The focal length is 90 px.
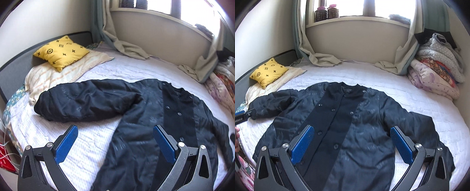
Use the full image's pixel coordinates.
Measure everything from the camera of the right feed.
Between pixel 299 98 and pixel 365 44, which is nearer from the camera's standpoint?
pixel 299 98

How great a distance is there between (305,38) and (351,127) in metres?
1.071

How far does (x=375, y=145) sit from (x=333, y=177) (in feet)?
0.499

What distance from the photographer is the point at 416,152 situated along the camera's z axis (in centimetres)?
5.6

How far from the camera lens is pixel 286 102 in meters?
0.361

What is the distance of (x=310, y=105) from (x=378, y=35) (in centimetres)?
88.8

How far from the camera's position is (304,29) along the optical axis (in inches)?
28.15

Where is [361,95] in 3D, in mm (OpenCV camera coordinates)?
(51, -23, 446)

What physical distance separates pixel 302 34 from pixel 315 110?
976 mm

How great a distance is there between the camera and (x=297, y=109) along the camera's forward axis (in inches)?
14.22

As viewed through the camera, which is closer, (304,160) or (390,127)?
(304,160)

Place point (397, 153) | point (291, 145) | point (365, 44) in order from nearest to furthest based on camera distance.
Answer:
point (291, 145) < point (397, 153) < point (365, 44)

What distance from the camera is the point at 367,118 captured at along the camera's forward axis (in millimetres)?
329

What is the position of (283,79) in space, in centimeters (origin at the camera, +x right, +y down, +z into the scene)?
(-59.3, -18.8, 62.0)

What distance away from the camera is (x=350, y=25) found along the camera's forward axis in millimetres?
705

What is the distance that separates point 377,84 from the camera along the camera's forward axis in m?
0.576

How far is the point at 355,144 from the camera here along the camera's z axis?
9.86 inches
